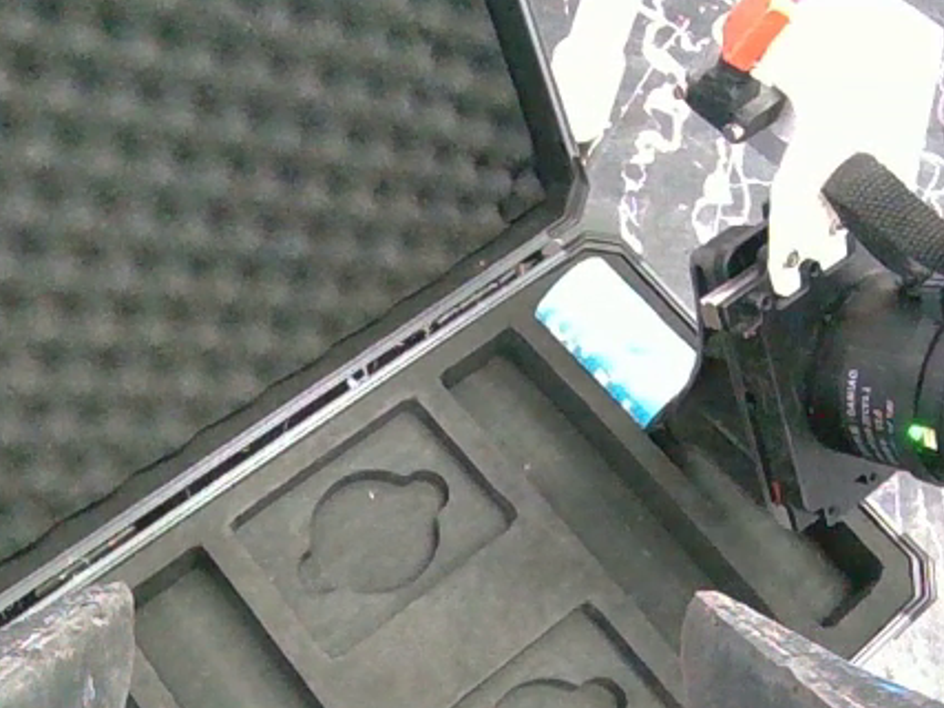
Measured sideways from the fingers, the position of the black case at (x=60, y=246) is 4.9 in to the left.
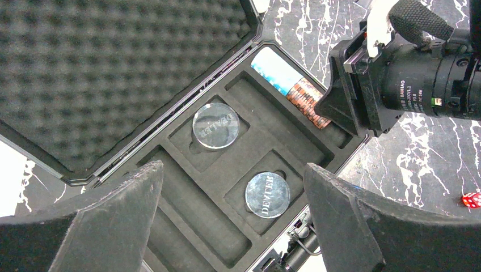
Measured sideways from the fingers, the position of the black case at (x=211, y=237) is 1.1 in to the left.
